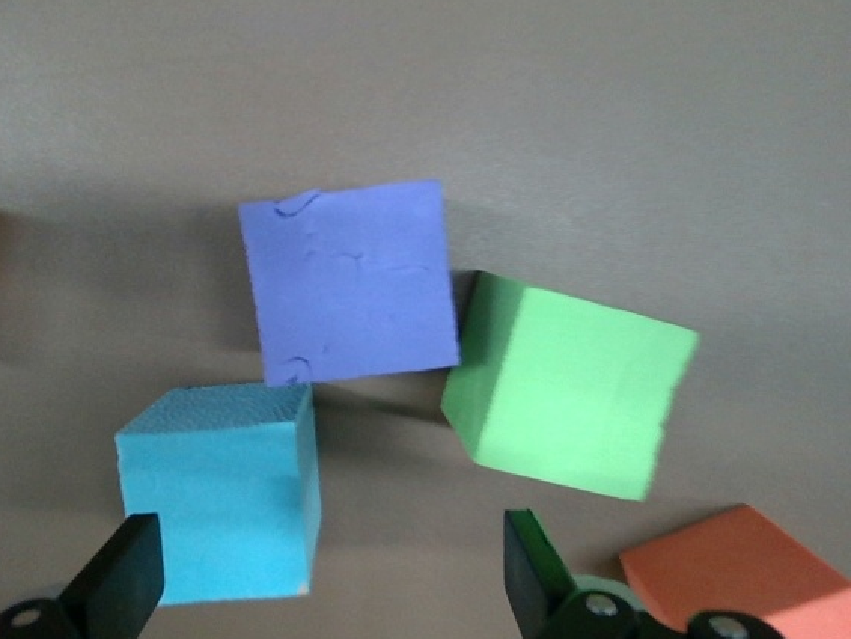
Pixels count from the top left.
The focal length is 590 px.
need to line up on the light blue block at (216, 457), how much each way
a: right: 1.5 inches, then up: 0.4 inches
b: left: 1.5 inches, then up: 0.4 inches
b: left: 1.5 inches, then up: 0.4 inches
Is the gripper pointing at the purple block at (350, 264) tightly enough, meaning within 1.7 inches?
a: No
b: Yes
a: No
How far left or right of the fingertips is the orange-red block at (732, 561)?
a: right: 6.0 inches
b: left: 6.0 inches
a: right: 6.0 inches
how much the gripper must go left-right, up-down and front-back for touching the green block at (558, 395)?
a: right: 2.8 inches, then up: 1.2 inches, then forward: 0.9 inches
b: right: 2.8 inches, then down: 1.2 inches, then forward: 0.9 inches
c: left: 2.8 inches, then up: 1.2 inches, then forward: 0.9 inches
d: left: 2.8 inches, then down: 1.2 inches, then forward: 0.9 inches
a: right: 2.8 inches, then up: 1.2 inches, then forward: 0.9 inches
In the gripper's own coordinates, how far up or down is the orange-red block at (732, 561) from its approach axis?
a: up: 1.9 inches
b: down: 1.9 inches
b: down: 1.9 inches
